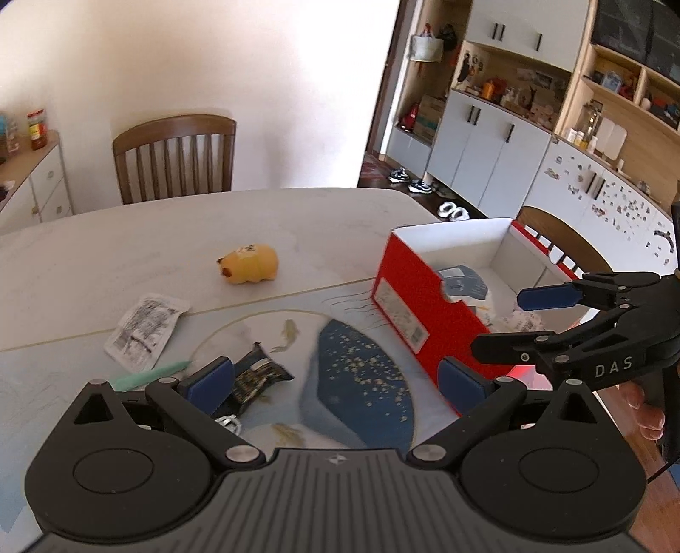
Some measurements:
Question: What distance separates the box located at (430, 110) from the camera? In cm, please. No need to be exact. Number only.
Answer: 236

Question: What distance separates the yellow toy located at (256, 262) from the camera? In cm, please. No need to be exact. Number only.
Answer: 38

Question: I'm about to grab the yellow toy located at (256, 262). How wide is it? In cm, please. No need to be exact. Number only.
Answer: 5

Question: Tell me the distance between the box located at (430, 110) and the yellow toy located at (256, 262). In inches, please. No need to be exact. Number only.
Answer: 103

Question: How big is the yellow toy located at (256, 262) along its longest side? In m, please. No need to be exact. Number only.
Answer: 0.07

